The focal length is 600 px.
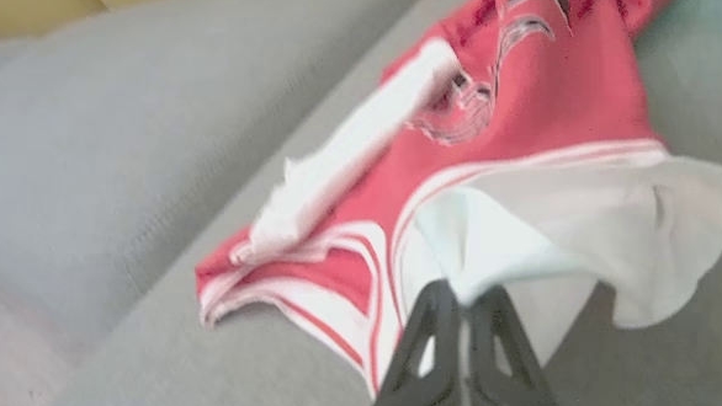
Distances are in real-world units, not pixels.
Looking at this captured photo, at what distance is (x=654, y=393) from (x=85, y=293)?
56.1 cm

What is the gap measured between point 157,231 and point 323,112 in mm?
219

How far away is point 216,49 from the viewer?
76.0cm

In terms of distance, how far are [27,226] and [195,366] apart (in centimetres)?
47.6

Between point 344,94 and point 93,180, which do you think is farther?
point 93,180

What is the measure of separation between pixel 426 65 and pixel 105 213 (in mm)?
392

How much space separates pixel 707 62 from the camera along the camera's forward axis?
0.932ft

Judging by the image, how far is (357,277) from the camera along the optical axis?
279mm

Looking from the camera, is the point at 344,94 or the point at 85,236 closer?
the point at 344,94

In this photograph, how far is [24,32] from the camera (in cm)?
195.6

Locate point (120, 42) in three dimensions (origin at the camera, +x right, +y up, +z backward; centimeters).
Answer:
(-36.2, 24.4, -101.2)

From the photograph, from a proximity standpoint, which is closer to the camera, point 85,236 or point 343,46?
point 85,236

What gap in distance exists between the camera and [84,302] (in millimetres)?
626

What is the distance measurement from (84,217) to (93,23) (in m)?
0.812

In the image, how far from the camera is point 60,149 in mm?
759

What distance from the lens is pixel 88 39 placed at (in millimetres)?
1149

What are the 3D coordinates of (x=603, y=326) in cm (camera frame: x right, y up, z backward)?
(8.8, -4.5, -20.6)

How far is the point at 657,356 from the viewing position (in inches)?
7.46

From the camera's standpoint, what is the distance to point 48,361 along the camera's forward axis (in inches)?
45.58

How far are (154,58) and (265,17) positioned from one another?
16.9 cm

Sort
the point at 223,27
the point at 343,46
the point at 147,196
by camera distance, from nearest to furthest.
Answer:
the point at 147,196, the point at 343,46, the point at 223,27

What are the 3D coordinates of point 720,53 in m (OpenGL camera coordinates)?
(0.180, 0.077, -0.284)

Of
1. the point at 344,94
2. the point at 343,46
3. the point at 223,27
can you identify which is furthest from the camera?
the point at 223,27
